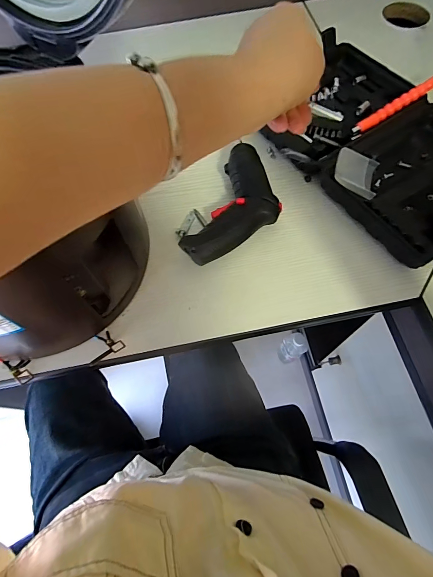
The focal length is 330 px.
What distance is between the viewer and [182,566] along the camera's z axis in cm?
19.2

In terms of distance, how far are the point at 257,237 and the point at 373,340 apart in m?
0.302

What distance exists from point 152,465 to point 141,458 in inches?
1.02

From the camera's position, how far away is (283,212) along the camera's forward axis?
422mm

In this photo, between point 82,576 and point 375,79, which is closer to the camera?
point 82,576

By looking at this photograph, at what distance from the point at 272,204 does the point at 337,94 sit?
0.249 m

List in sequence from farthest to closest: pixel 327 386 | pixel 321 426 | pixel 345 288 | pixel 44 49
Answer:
1. pixel 321 426
2. pixel 327 386
3. pixel 345 288
4. pixel 44 49

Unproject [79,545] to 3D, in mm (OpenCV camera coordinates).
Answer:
(-69, 130, 166)

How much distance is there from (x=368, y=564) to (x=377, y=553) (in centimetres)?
1.0

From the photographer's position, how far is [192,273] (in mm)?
389

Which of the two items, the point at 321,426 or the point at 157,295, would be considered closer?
the point at 157,295

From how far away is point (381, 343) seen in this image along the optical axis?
0.534m

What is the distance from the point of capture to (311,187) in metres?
0.431

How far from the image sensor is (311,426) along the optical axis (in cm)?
102.0

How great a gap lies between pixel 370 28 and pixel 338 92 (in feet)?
0.707

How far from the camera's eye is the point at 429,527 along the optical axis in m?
0.496

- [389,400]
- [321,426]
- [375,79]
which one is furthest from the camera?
[321,426]

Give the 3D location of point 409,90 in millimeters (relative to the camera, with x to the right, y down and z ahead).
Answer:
(264, -271, 448)

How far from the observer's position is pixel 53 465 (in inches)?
19.98

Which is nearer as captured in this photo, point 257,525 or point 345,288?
point 257,525

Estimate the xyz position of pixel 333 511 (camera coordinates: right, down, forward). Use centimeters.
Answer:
(9.1, 17.3, 25.5)

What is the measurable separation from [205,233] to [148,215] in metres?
0.090

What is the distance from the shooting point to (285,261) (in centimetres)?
40.5
